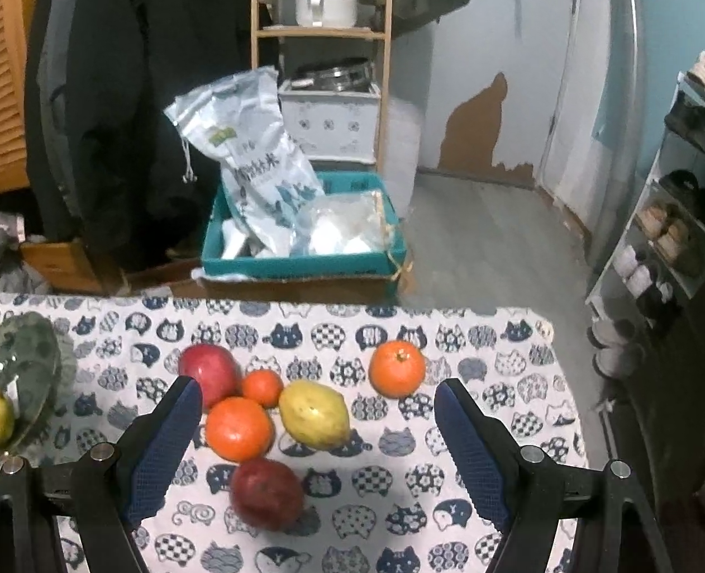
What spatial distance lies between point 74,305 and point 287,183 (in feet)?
1.47

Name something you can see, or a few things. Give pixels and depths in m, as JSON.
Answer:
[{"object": "fruits", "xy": [313, 415], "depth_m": 0.302}, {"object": "green bowl", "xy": [26, 356], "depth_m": 0.341}]

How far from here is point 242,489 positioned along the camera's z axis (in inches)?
9.65

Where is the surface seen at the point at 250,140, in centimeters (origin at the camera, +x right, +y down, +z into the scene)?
(-18.3, -27.1, 57.8)

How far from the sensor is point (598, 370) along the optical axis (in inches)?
33.59

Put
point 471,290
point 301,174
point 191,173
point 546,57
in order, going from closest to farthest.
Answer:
point 191,173 → point 301,174 → point 471,290 → point 546,57

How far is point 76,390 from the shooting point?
0.31 m

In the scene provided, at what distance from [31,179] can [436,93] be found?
1.55m

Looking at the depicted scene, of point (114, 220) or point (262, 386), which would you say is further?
point (114, 220)

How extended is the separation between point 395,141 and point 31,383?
1.15 metres

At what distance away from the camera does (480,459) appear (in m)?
0.08

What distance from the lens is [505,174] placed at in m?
1.65

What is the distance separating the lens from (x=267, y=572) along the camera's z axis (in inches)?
8.77

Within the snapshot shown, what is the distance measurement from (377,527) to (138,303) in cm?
40.8

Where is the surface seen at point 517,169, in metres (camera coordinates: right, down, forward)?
(0.896, -0.623, 1.626)

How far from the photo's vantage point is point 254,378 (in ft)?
1.12

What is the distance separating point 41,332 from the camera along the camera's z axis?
36.5cm

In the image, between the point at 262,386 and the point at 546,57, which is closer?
the point at 262,386
